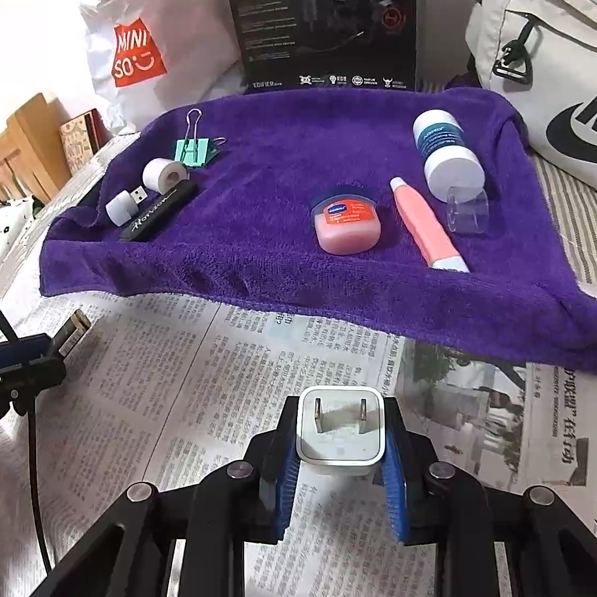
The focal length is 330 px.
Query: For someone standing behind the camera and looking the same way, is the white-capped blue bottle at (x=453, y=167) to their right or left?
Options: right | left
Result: right
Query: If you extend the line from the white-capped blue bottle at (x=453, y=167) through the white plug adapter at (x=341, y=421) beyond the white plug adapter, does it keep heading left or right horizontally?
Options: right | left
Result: left
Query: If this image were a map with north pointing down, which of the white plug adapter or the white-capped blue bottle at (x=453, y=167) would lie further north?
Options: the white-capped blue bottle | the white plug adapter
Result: the white plug adapter
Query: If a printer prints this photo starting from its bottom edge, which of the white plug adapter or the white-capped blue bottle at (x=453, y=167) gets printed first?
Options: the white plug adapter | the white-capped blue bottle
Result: the white plug adapter
